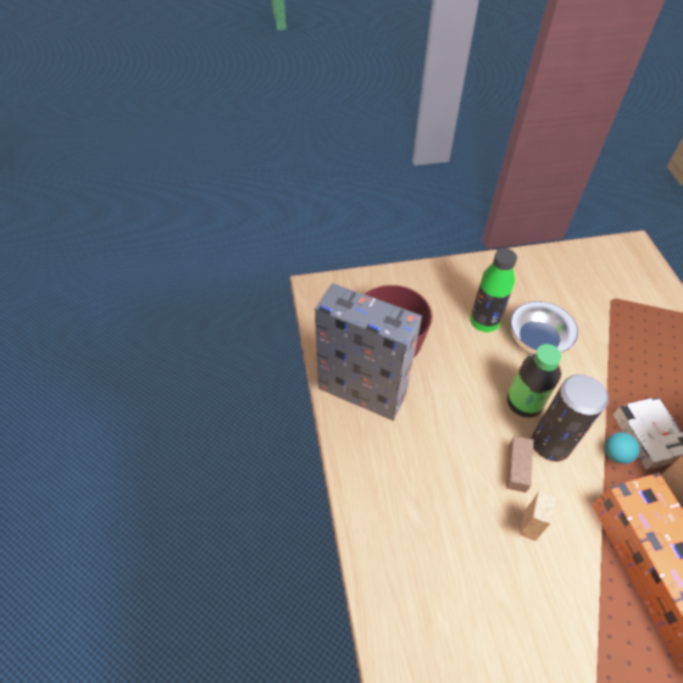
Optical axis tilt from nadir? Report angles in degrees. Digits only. 36
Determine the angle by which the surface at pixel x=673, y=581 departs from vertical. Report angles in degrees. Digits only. 90
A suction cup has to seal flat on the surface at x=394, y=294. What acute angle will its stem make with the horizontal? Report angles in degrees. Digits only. 7
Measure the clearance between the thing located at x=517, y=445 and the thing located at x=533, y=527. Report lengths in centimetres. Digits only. 2
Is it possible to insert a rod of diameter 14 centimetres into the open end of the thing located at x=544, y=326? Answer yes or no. no
